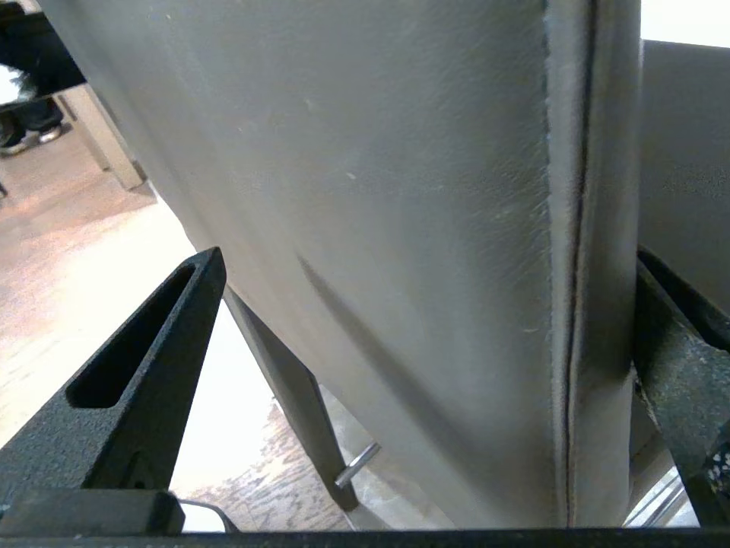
Input: If you measured straight from the spot at <40, 325> to the spot at <237, 477> with a ruler, what would you get?
a) 82 centimetres
b) 43 centimetres
c) 156 centimetres
Output: a
Input: If you measured straight from the spot at <71, 354> to the spot at <652, 462> with a ruler, what would you get?
a) 433 centimetres
b) 232 centimetres
c) 125 centimetres
d) 67 centimetres
Output: c
Input: If you measured straight from the spot at <55, 300> to the spot at <333, 523> with a ruler, what would you get?
a) 105 centimetres
b) 207 centimetres
Output: a
Input: What distance is the spot at <71, 354> from the camera at?
a) 114 centimetres
b) 170 centimetres
c) 76 centimetres
Output: a
Input: Between the spot at <333, 523> and the spot at <40, 325>, which is further from where the shot was taken?
a) the spot at <333, 523>
b) the spot at <40, 325>
Output: b
Input: From this vantage point, how far off is the spot at <237, 477>?
a) 80 centimetres
b) 149 centimetres
c) 278 centimetres
Output: a
Input: Tell me the distance from the viewpoint to the spot at <652, 462>.
a) 18 centimetres
b) 5 centimetres
c) 9 centimetres
Output: a
Input: How far is the spot at <268, 412> from me, looking through this camera?
a) 346 centimetres
b) 175 centimetres
c) 684 centimetres
d) 88 centimetres
Output: d
